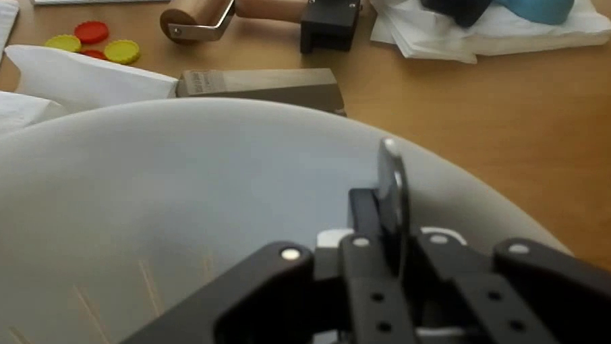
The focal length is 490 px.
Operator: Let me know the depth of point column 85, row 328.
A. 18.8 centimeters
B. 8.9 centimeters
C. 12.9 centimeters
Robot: A
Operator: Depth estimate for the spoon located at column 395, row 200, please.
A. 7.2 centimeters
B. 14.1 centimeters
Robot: B
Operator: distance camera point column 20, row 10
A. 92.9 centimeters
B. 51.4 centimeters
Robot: B
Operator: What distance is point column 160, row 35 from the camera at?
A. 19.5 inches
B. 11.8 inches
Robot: A
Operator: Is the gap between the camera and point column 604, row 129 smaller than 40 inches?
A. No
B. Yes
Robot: B
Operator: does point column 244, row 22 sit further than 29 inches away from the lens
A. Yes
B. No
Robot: B
